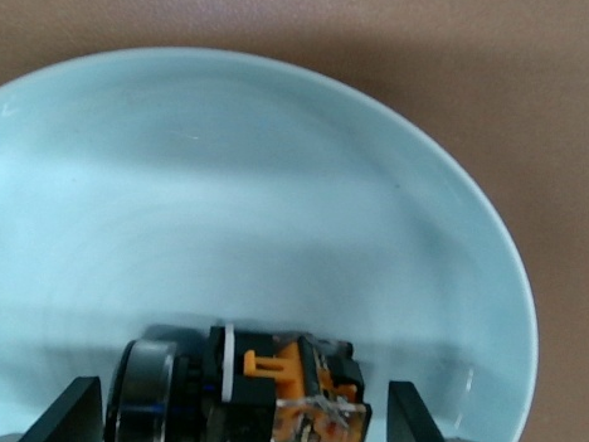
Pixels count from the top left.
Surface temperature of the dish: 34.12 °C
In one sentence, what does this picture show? A black and orange electrical-looking part sits in a pale blue dish on a brown surface, with dark gripper fingers at the bottom edge.
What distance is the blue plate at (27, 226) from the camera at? 13.3 centimeters.
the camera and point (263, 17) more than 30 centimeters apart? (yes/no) no
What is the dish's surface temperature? 34.12 °C
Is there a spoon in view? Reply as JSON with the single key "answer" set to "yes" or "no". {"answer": "no"}
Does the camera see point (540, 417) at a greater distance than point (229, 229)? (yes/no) yes
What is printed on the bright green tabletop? The surface is brown rather than bright green, and no printing is visible on it.
